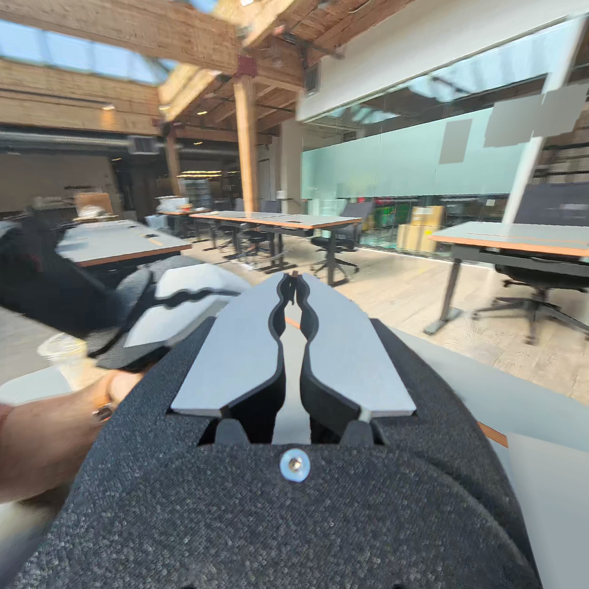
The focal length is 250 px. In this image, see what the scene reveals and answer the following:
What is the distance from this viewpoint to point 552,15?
2.31 meters

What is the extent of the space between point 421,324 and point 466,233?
30.51 inches

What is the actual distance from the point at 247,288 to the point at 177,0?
6648 mm

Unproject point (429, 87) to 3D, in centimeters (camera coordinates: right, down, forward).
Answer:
(178.6, -273.2, 325.9)

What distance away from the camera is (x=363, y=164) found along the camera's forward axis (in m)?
4.27

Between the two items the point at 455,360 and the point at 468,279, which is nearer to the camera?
the point at 455,360

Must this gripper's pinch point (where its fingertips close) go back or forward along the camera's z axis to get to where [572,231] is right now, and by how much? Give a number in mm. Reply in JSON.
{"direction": "forward", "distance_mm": 1284}

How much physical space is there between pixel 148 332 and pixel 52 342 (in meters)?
0.40

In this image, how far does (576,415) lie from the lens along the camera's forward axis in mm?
372

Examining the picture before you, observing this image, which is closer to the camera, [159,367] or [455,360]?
[159,367]

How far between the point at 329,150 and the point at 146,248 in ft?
14.21

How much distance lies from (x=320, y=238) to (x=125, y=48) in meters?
3.54

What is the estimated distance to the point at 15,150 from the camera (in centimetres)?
476.3

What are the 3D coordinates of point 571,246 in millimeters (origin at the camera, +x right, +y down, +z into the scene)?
(1276, -221, 1140)

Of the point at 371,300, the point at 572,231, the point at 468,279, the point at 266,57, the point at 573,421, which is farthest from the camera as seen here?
the point at 266,57

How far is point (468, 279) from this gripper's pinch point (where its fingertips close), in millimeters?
3461

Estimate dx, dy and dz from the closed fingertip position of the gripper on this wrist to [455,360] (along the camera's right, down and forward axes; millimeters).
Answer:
(329, 145, 361)

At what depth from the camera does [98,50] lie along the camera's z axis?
14.320 ft

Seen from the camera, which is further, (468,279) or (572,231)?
(468,279)

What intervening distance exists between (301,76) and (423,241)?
3.81 meters

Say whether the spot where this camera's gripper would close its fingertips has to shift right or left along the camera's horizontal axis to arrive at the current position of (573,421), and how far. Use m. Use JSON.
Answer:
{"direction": "right", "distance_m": 0.411}

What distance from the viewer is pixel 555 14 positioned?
7.535 ft

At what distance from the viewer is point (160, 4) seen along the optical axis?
126.01 inches

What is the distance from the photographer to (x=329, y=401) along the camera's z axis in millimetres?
68

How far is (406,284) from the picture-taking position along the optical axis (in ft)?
9.39

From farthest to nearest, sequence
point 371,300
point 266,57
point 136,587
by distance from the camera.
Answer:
point 266,57, point 371,300, point 136,587

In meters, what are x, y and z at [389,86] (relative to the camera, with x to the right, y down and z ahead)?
(1.375, -3.016, 3.592)
